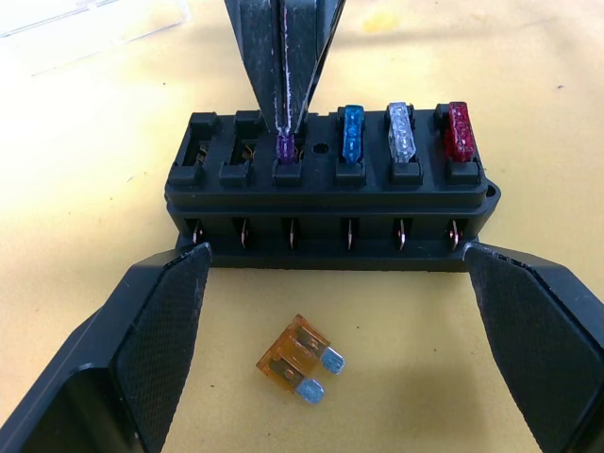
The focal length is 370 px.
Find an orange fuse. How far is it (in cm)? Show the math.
Position in the image: (299, 359)
Opposite edges: (283, 388), (324, 338)
Size in the image = sqrt((324 - 283)^2 + (388 - 338)^2) = 65 px
Actual size ≈ 1.8 cm
Distance from the camera = focal length * actual size / size in the image = 370 * 1.8 / 65 = 10.2 cm
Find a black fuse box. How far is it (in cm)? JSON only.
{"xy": [330, 203], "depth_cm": 10.3}
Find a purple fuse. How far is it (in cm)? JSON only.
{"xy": [284, 145], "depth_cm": 10.2}
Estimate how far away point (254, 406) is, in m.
0.100
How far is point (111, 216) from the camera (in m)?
0.140
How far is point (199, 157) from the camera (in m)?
0.116
